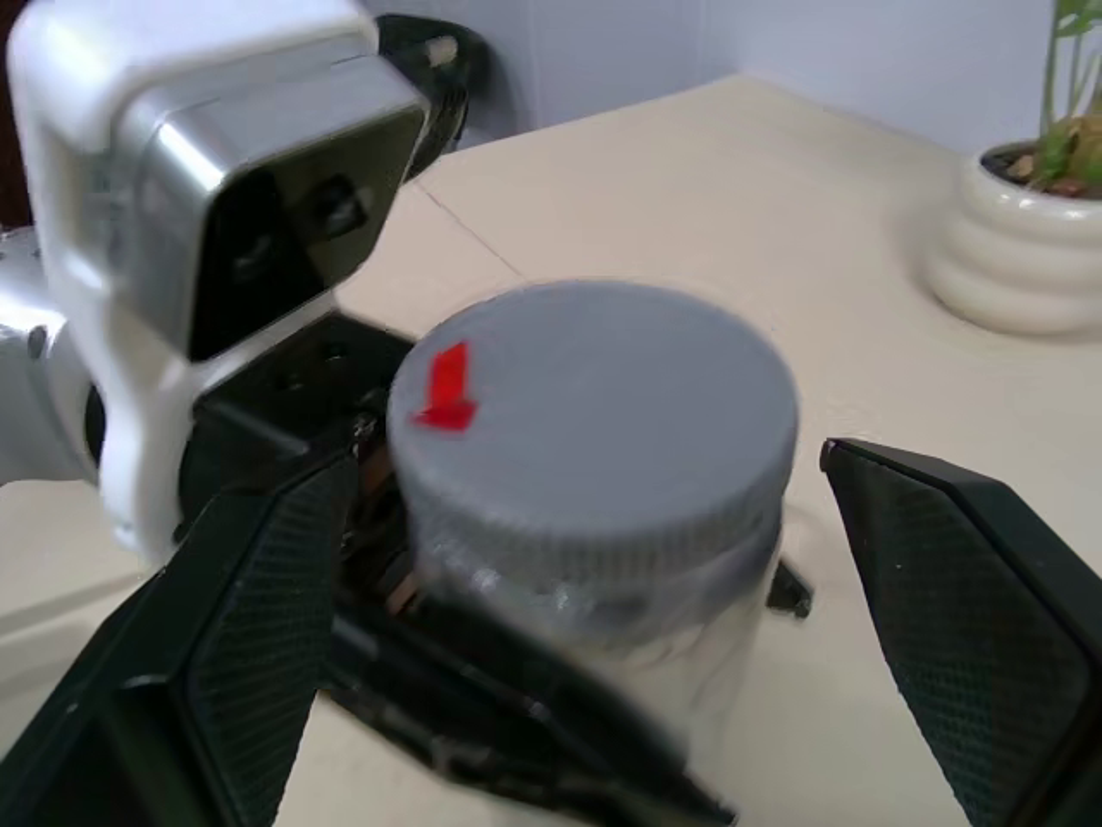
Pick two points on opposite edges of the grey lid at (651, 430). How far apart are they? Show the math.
Physical size ≈ 5.4 cm
Edge pixels: (392, 441), (796, 425)
Size in pixels = √((796 − 392)² + (441 − 425)²) = 404 px
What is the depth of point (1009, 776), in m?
0.064
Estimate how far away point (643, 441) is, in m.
0.079
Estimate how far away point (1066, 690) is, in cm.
5.7
